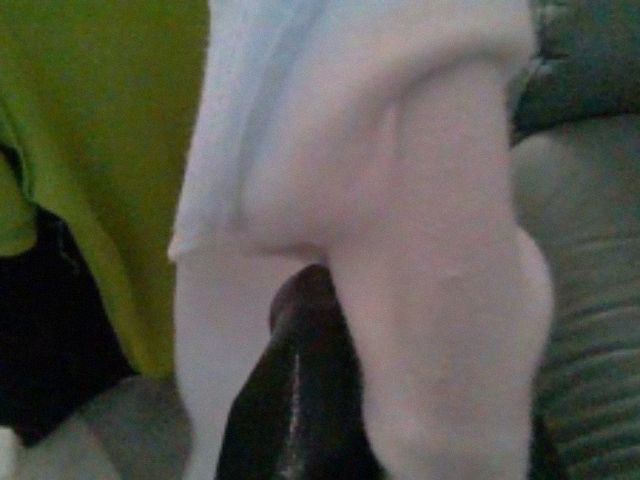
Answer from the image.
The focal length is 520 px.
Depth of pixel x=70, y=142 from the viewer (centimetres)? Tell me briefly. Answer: 33.0 cm from the camera.
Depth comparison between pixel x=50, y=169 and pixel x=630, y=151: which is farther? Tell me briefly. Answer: Pixel x=630, y=151 sits farther back.
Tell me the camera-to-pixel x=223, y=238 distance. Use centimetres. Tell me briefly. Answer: 7.0 cm.
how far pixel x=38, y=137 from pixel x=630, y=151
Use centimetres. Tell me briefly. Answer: 47.1 cm or so.
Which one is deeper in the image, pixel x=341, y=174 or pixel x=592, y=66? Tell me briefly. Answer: Pixel x=592, y=66, it's more distant.
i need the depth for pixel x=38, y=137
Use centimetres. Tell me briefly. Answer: Somewhere near 30.7 cm.
